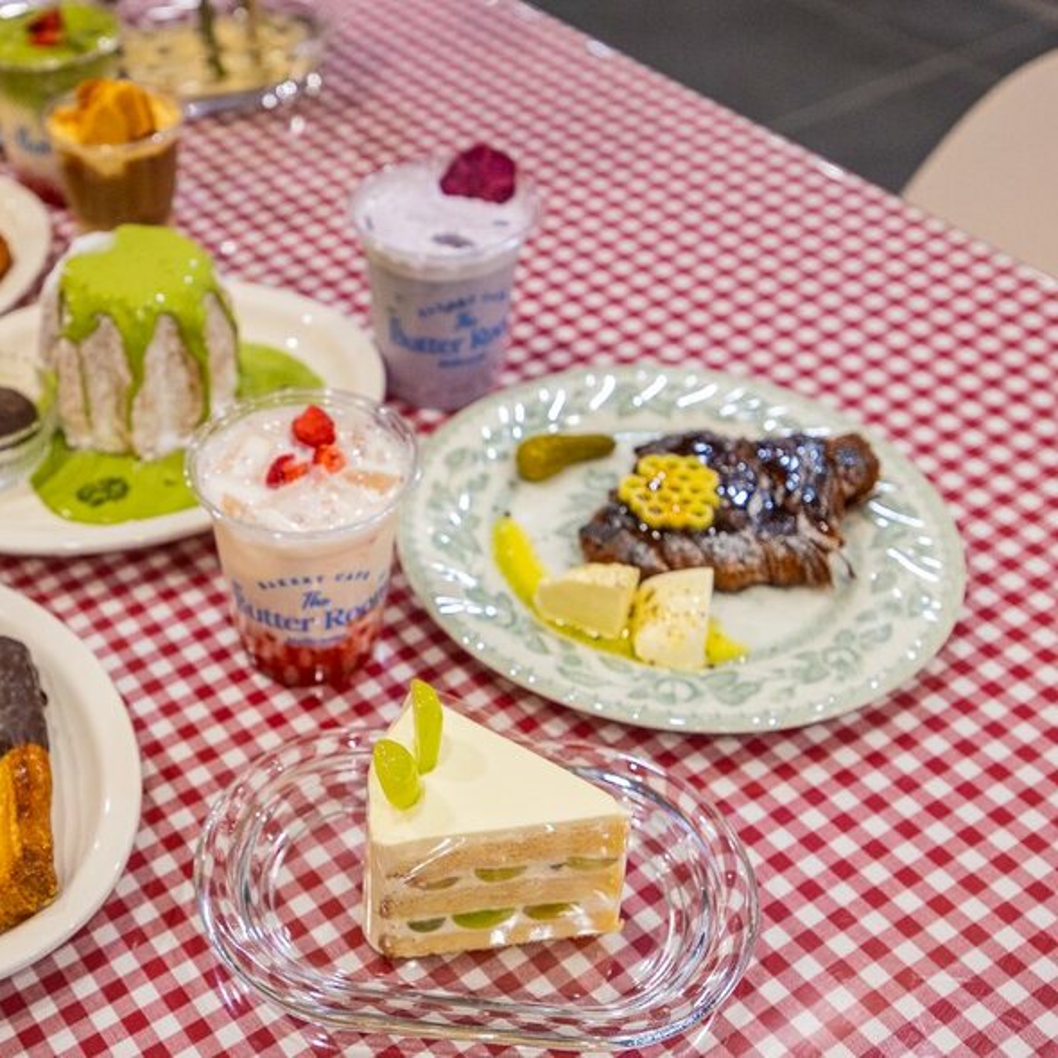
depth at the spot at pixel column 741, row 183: 50 inches
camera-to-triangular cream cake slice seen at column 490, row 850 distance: 33 inches
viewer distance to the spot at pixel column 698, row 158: 50 inches
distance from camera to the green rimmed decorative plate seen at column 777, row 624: 38 inches
